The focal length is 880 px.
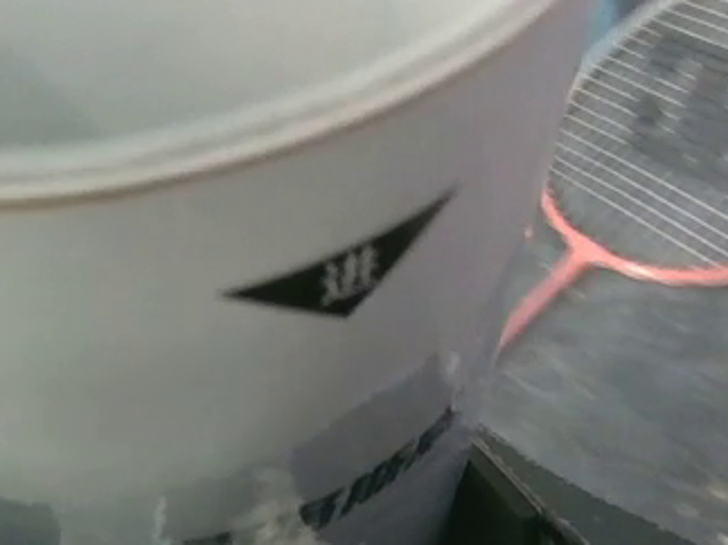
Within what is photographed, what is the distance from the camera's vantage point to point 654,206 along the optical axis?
53.2cm

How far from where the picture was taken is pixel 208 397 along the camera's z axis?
6.9 cm

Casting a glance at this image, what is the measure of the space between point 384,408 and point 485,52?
0.035 metres

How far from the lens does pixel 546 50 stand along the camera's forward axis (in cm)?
6.6

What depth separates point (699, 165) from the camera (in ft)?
1.746

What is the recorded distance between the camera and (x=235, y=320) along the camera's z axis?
0.208 feet

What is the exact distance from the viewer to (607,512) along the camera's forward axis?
0.100m

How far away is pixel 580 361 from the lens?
0.510 meters

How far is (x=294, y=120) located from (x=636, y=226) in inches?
19.81

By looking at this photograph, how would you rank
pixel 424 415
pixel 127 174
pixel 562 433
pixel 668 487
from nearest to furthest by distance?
pixel 127 174
pixel 424 415
pixel 668 487
pixel 562 433

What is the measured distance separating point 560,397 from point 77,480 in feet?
1.486

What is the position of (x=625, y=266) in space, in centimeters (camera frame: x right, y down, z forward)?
(14.4, -0.3, 51.9)

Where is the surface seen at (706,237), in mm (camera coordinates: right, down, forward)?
(184, -18, 509)

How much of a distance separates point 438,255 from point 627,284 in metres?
0.472

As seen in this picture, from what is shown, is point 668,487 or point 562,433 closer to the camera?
point 668,487

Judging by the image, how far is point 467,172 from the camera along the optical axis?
0.217 ft

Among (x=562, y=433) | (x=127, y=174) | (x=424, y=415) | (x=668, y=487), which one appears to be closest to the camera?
(x=127, y=174)

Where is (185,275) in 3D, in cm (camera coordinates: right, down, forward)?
(-1.2, 0.0, 5.9)

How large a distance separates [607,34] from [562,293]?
0.187 m

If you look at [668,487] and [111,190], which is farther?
[668,487]

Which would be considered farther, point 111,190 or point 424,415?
point 424,415

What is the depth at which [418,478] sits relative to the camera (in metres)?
0.096
